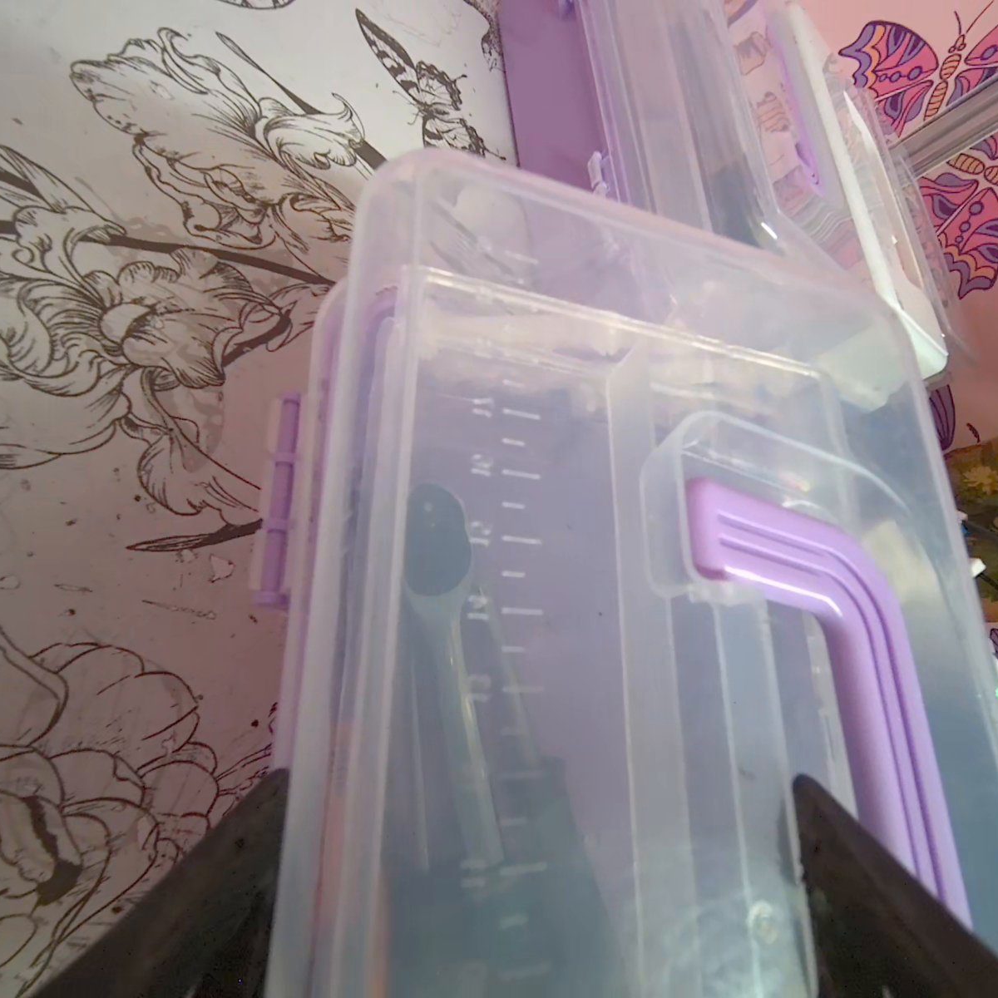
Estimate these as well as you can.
Is the gap between the fingertips and the purple latch at pixel 837,570 smaller than 4 cm? (Y/N)
N

